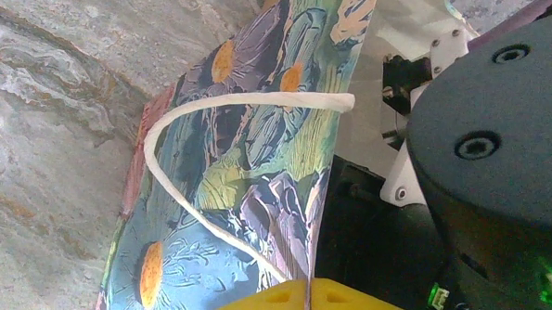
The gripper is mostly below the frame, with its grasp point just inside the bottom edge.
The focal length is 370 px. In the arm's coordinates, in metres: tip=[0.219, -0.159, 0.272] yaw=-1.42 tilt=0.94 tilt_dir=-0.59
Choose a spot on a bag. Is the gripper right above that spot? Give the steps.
Bag: at (231, 190)
Going straight down, the gripper lands at: (306, 300)
Gap right in the picture ≈ 0.005 m (as if seen from straight overhead; perspective puts the point's pixel left of the landing spot)
Gap up in the picture ≈ 0.033 m
Picture right, in the arm's axes = (cos(yaw), sin(yaw)) = (cos(-1.42), sin(-1.42)) = (0.150, -0.989)
Picture up, in the arm's axes = (-sin(yaw), cos(yaw)) = (0.989, 0.150)
Move = gap right · picture right + gap up · picture up = 0.005 · (0.150, -0.989) + 0.033 · (0.989, 0.150) = (0.033, 0.000) m
Goal = tip + move = (0.219, -0.159) + (0.033, 0.000) = (0.252, -0.159) m
Length of the move = √(0.033² + 0.000²) = 0.033 m
Lined up (within 0.02 m)? 0.033 ≥ 0.02, so no
